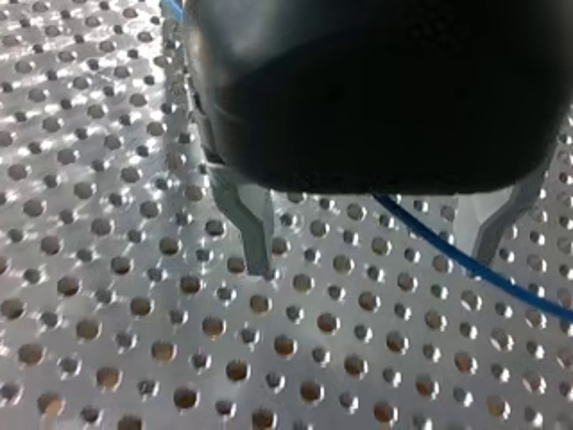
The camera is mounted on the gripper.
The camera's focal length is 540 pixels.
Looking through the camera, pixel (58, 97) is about 10.4 inches away.
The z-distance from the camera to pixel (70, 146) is 9.8 inches.
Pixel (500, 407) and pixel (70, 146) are 8.3 inches apart.
